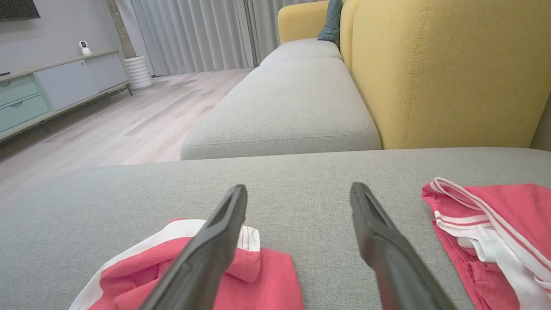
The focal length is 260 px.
the point at <270, 98> distance from lens (centimeters) = 88
the point at <176, 296> depth (from camera) (centimeters) = 6
the point at <183, 131> z distance from camera (centimeters) = 182
camera depth of the point at <462, 239> (centimeters) = 23
nearest pick (the point at <460, 143>, the point at <323, 117>) = point at <460, 143>
distance between the point at <270, 98> and the point at <460, 143> (centimeters) = 57
the point at <111, 184> camera range (centimeters) = 50
est. distance the point at <111, 184> to the point at <462, 239> (centimeters) = 57
